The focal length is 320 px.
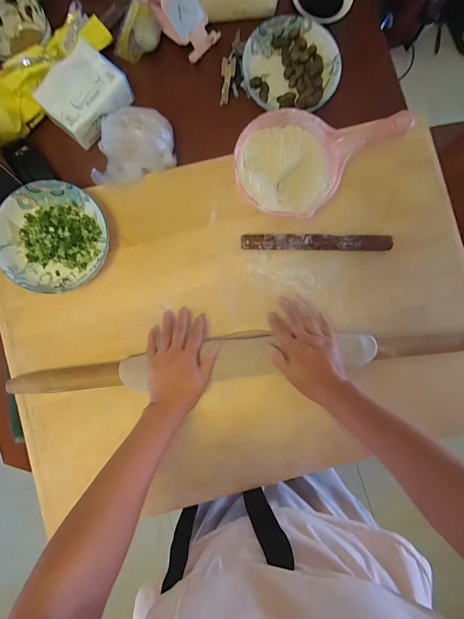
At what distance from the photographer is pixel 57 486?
1.655ft

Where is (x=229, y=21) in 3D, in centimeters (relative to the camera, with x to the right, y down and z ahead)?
(-0.4, -53.6, 58.7)

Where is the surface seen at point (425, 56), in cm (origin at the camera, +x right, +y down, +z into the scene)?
(80.5, -105.3, 131.1)

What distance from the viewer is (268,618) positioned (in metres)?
0.218

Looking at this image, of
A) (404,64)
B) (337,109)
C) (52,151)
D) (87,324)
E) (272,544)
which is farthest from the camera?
(404,64)

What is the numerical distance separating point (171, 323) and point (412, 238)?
0.423 m

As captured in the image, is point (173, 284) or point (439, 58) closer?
point (173, 284)

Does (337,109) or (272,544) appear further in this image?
(337,109)

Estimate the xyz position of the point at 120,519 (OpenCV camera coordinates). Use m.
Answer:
(-0.118, 0.221, 0.332)

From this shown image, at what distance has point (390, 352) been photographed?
1.663ft

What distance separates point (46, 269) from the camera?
0.517 meters

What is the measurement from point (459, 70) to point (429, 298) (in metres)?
1.425

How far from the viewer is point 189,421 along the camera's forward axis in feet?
1.756

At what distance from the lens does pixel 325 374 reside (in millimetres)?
440

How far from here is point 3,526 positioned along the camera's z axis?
1473 millimetres

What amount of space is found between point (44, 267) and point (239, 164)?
1.161 ft

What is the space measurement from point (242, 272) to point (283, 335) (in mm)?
132

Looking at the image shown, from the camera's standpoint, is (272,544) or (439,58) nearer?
(272,544)

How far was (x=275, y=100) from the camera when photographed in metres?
0.575

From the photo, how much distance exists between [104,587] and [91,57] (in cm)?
71.8

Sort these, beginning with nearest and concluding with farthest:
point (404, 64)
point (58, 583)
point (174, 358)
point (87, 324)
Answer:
point (58, 583) < point (174, 358) < point (87, 324) < point (404, 64)

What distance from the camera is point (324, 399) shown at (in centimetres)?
43.9

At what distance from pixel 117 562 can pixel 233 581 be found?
131mm
